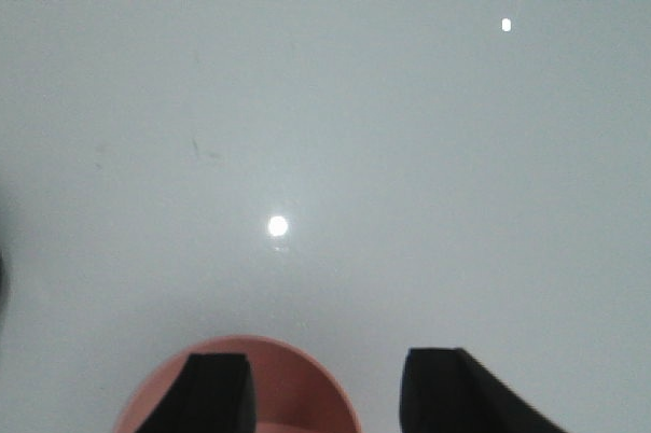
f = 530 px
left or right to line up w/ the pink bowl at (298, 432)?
That's left.
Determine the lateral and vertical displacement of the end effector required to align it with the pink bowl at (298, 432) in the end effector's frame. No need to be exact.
It's 1 in left and 6 in down in the gripper's frame.
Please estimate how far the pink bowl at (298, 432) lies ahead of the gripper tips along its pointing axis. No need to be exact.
Around 6 in forward.
